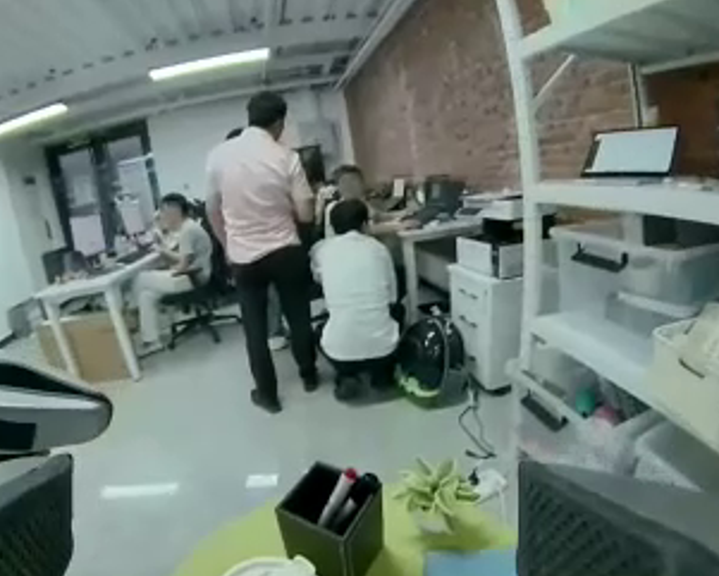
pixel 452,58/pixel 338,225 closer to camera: pixel 338,225
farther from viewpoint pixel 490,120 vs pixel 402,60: pixel 402,60
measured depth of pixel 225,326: 3.07 meters
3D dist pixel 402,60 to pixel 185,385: 3.32 meters
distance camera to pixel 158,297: 2.60 meters
